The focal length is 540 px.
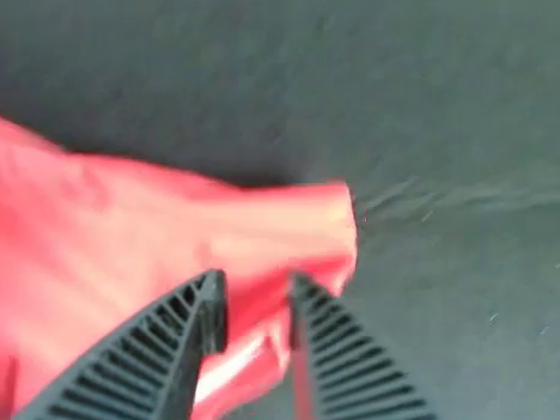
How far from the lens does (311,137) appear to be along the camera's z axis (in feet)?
1.047

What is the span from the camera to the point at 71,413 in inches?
3.32

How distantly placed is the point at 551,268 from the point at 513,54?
0.134 m

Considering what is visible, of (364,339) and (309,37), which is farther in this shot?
(309,37)

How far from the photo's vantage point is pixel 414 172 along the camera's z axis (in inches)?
12.78

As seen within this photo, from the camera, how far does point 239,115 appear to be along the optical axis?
1.032ft

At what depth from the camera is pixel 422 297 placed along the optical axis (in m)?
0.309

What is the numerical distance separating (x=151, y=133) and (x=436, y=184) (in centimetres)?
16.8

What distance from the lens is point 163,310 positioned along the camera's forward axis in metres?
0.117

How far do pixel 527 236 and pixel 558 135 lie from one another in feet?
0.224

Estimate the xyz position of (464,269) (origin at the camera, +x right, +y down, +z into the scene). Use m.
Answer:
(0.104, 0.034, 0.316)

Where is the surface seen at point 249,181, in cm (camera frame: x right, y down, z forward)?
(-1.7, -1.6, 30.7)

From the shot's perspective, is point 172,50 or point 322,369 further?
point 172,50

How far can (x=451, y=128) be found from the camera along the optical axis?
0.334 metres

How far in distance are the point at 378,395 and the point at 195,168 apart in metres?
0.228

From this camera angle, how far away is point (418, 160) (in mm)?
326

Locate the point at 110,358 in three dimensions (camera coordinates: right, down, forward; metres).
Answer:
(-0.031, 0.027, 0.099)

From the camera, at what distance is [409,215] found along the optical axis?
1.045ft

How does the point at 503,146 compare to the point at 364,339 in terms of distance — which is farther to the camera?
the point at 503,146

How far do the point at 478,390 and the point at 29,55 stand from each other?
31.0 centimetres

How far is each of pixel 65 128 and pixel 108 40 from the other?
0.195 ft
